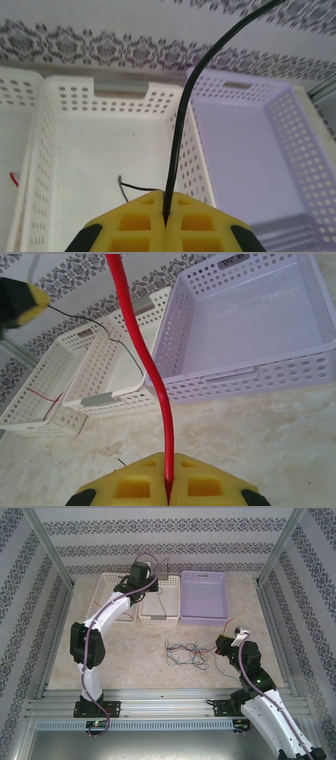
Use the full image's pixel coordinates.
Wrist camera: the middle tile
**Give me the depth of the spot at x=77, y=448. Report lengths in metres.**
0.475 metres

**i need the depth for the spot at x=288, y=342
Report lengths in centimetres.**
35.1 centimetres

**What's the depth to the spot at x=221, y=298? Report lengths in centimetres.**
52.3 centimetres

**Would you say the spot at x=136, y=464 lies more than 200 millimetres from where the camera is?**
No

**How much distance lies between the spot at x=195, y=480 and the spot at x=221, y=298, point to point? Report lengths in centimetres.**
51.6 centimetres

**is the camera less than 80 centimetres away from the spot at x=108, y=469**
Yes

